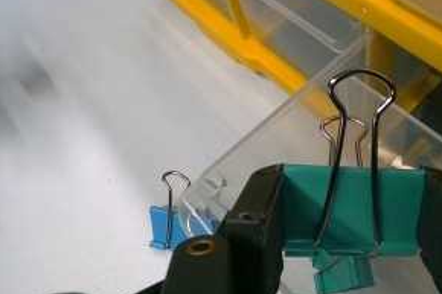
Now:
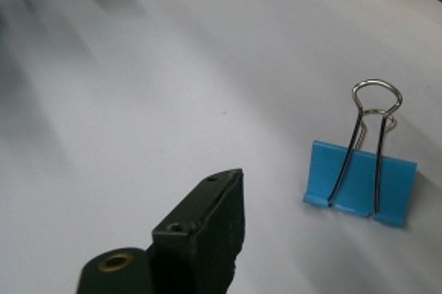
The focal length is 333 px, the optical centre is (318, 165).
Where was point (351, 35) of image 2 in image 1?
[206, 113]
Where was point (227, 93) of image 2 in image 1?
[114, 164]
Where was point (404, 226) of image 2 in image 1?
hidden
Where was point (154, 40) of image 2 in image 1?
[65, 120]
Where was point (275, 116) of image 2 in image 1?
[144, 181]
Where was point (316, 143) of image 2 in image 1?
[152, 209]
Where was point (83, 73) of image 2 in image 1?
[10, 150]
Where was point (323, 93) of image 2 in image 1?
[180, 162]
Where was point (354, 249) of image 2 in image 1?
hidden
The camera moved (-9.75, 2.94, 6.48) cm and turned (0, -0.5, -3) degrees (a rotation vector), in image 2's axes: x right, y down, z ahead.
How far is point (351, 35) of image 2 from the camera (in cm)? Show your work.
In image 1: (206, 113)
Lens distortion: small
Without the rotation = (206, 113) rotated by (0, 0.5, 3) degrees = (212, 107)
Disparity in x = 212 - 351 = -139 px
Pixels from centre = 212 - 318 = -106 px
Depth = (focal length * move right - pixels from centre * move ahead) / disparity = (333 * (-9.75) - (-106) * 6.48) / (-139) = (-3246.75 - (-686.88)) / (-139) = -2559.87 / (-139) = 18.4 cm
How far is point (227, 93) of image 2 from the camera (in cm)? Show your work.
In image 1: (114, 164)
Lens distortion: small
Without the rotation = (114, 164) rotated by (0, 0.5, 3) degrees = (118, 153)
Disparity in x = 118 - 227 = -109 px
Pixels from centre = 118 - 318 = -200 px
Depth = (focal length * move right - pixels from centre * move ahead) / disparity = (333 * (-9.75) - (-200) * 6.48) / (-109) = (-3246.75 - (-1296)) / (-109) = -1950.75 / (-109) = 17.9 cm
